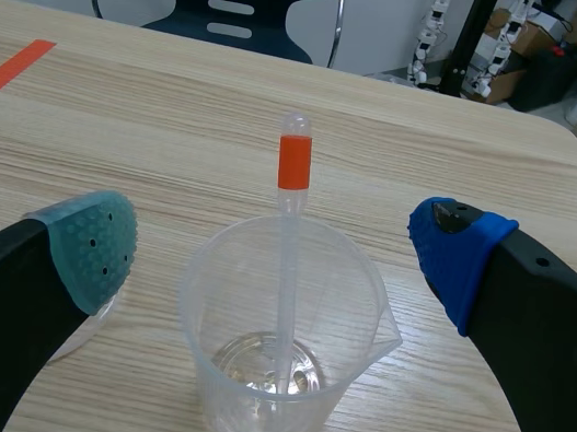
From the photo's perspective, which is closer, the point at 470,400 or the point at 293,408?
the point at 293,408

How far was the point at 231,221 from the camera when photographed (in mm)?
294

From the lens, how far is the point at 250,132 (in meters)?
0.35

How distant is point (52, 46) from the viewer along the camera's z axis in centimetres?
40.5

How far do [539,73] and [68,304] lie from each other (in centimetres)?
196.1

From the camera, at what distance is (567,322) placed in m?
0.07

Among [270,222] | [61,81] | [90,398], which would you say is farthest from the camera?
[61,81]

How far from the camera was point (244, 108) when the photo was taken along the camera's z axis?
0.38 m

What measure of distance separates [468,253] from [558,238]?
10.80 inches

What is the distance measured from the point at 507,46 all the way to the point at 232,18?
1067 millimetres

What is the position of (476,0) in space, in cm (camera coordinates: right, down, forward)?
(65.2, -74.8, 141.0)

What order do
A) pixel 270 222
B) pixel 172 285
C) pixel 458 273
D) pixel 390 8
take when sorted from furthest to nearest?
pixel 390 8
pixel 172 285
pixel 270 222
pixel 458 273

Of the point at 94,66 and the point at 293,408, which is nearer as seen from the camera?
the point at 293,408

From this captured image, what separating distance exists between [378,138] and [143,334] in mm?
243

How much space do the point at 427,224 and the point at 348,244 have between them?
0.212 ft

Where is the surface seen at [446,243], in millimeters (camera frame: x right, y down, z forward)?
(40, 7, 107)

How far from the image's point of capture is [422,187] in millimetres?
336

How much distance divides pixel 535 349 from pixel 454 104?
1.260 feet

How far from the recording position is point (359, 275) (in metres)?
0.17

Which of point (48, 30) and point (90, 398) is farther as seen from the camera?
point (48, 30)

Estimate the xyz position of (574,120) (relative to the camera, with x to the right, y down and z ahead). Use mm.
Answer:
(1204, -401, 1707)

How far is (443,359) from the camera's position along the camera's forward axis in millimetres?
246

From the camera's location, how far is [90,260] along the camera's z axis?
104 millimetres
